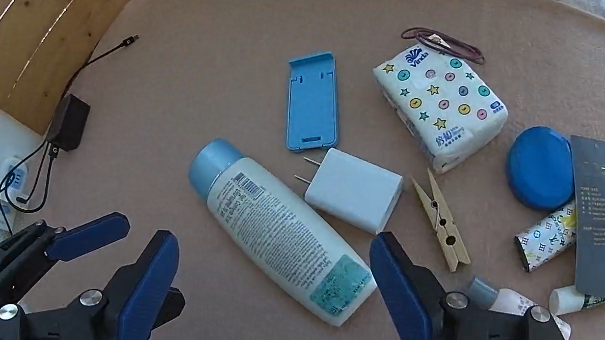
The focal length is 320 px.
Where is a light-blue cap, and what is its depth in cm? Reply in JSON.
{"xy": [218, 156], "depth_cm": 20.9}
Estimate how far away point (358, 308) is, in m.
0.159
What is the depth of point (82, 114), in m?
0.370
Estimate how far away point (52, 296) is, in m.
0.276
